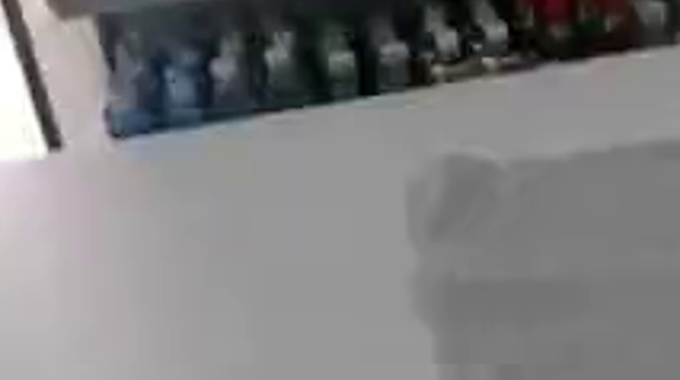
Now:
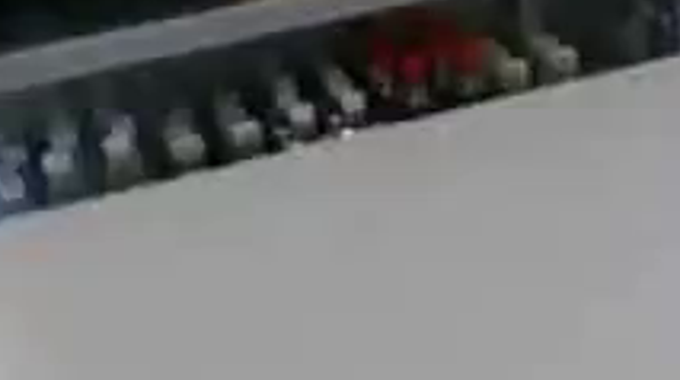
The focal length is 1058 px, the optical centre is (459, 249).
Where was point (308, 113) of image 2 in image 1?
[452, 39]
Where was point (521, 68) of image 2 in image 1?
[662, 10]
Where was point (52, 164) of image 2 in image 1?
[220, 68]
